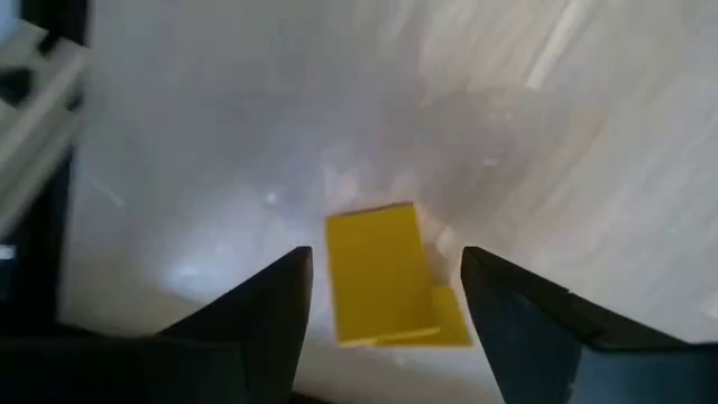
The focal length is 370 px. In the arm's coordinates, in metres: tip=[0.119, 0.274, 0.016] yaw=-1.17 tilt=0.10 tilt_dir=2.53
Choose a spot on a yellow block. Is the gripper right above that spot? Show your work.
Yellow block: at (376, 269)
Spot straight below the gripper: (392, 259)
Error right in the picture ≈ -0.005 m
Error up in the picture ≈ -0.003 m
Picture right, in the arm's axes = (cos(yaw), sin(yaw)) = (cos(-1.17), sin(-1.17)) = (0.390, -0.921)
Picture up, in the arm's axes = (-sin(yaw), cos(yaw)) = (0.921, 0.390)
Move = error right × picture right + error up × picture up = -0.005 × (0.390, -0.921) + (-0.003) × (0.921, 0.390) = (-0.005, 0.003) m
Target = tip + move = (0.119, 0.274) + (-0.005, 0.003) = (0.114, 0.277) m
Length of the move = √((-0.005)² + 0.003²) = 0.006 m
Lined up (within 0.02 m)? 0.006 < 0.02, so yes
